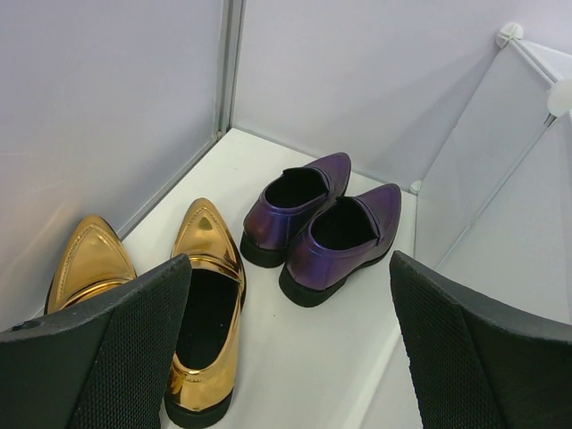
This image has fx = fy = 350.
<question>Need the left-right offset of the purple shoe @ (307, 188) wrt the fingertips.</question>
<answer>About 2.7 cm to the right.</answer>
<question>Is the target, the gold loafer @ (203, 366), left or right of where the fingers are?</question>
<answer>Left, I think.</answer>
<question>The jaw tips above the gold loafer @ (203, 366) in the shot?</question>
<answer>Yes.</answer>
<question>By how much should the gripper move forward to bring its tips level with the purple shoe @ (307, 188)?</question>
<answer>Around 28.6 cm to go.</answer>
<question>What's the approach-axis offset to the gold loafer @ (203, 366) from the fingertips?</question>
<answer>It's 1.2 cm.</answer>
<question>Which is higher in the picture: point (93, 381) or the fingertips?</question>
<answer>The fingertips are higher in the picture.</answer>
